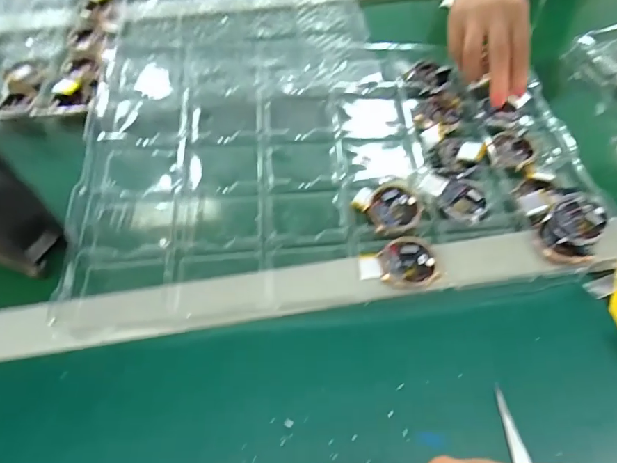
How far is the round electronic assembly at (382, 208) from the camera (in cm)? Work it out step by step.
Opposite edges: (351, 204), (422, 204)
Actual size ≈ 6.1 cm
Apparent size = 422 − 351 = 71 px
Focal length ≈ 430 px
Depth = focal length × actual size ÷ apparent size = 430 × 6.1 ÷ 71 = 36.9 cm
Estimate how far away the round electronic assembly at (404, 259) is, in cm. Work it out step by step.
Opposite edges: (358, 265), (439, 265)
Actual size ≈ 6.4 cm
Apparent size = 439 − 358 = 81 px
Depth = focal length × actual size ÷ apparent size = 430 × 6.4 ÷ 81 = 34.0 cm
